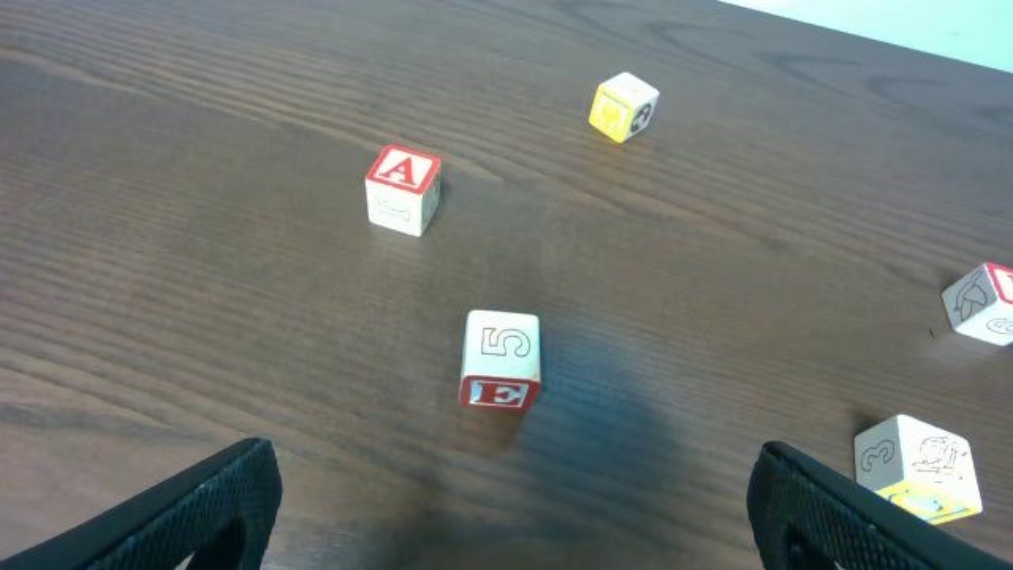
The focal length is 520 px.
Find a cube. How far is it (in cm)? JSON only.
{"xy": [402, 179], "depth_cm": 25.1}
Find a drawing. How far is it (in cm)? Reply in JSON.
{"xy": [880, 452], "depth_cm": 21.7}
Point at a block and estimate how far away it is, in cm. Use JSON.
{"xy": [912, 458], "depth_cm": 20.4}
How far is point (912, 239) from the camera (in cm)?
33.4
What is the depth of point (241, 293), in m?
0.236
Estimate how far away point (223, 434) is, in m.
0.198
